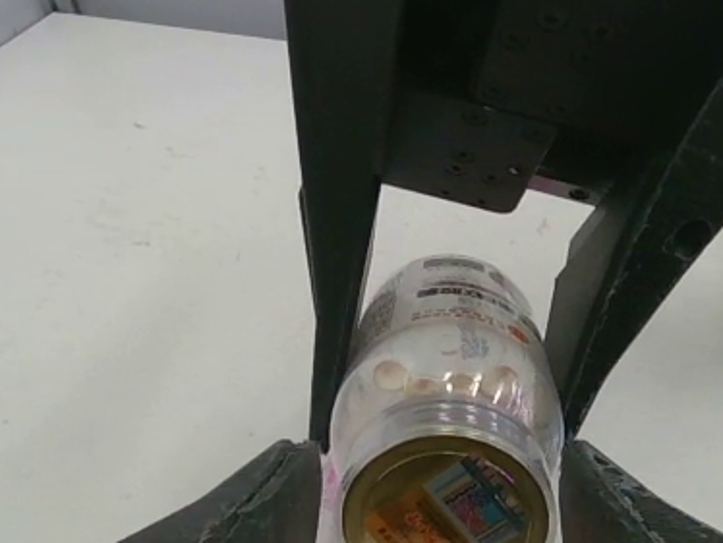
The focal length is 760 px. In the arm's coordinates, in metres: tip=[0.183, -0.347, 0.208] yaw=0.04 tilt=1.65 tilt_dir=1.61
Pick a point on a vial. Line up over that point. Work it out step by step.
Vial: pixel (445, 447)
Where the gripper would land: (436, 458)
Error right in the picture ≈ 0.003 m
Error up in the picture ≈ -0.011 m
Picture right, in the arm's axes = (cos(yaw), sin(yaw)) = (cos(0.04), sin(0.04)) = (0.999, 0.040)
Picture up, in the arm's axes = (-sin(yaw), cos(yaw)) = (-0.040, 0.999)
Move = error right · picture right + error up · picture up = 0.003 · (0.999, 0.040) + (-0.011) · (-0.040, 0.999) = (0.003, -0.011) m
Goal = tip + move = (0.183, -0.347) + (0.003, -0.011) = (0.186, -0.358) m
Length of the move = √(0.003² + (-0.011)²) = 0.011 m
Lined up already (within 0.02 m)? 0.011 < 0.02, so yes
